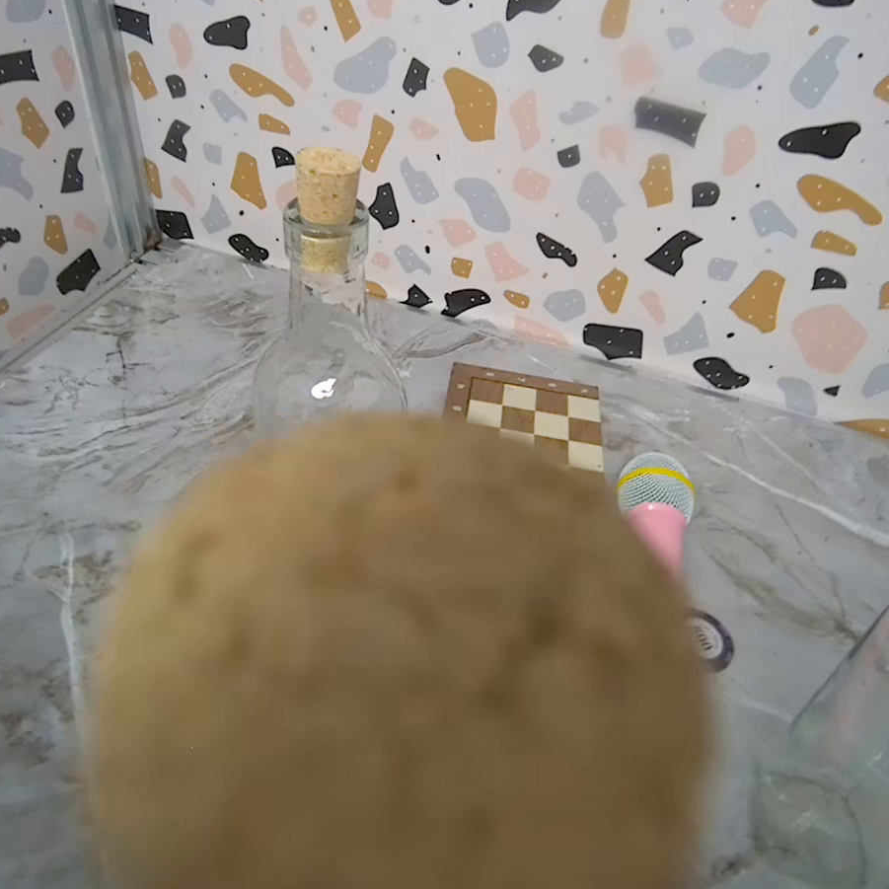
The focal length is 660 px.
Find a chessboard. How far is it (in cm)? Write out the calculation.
Position in the image: (540, 410)
Edges: (447, 396), (602, 431)
Size in pixels = √((602 − 447)² + (431 − 396)²) = 159 px
Real size ≈ 11.8 cm
Distance = focal length × real size / size in pixels = 660 × 11.8 / 159 = 49.0 cm
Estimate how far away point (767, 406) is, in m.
0.580
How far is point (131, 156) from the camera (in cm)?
69.4
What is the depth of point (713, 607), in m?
0.427
